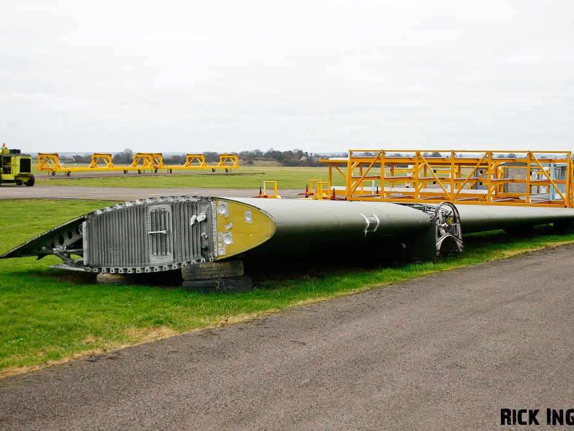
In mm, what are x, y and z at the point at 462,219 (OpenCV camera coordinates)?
(4417, 111, 13507)

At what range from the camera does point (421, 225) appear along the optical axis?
12.0 metres

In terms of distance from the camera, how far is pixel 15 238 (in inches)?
615

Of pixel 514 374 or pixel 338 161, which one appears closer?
pixel 514 374

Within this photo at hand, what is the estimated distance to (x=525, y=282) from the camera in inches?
395

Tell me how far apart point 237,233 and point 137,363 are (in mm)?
3293

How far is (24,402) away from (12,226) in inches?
577

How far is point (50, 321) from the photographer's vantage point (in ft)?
25.0

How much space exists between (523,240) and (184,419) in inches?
576

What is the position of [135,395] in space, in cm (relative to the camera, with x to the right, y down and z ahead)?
(-142, 168, 511)

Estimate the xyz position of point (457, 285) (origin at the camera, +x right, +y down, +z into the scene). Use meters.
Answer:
(3.12, 1.28, 9.83)

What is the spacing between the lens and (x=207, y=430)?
4.39 metres

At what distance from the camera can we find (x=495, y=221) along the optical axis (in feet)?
47.5

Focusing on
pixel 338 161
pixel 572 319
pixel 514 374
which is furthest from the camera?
pixel 338 161

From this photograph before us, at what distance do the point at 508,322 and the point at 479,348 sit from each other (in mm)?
1307

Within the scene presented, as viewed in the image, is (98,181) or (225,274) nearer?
(225,274)

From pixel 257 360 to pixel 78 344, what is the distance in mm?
2317

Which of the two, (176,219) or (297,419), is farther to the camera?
(176,219)

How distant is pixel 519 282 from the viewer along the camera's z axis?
10039mm

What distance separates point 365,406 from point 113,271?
254 inches

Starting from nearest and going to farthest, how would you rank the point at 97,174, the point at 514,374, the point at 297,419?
the point at 297,419
the point at 514,374
the point at 97,174

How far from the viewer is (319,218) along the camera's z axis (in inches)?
382

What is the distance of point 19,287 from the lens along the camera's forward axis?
9.88m
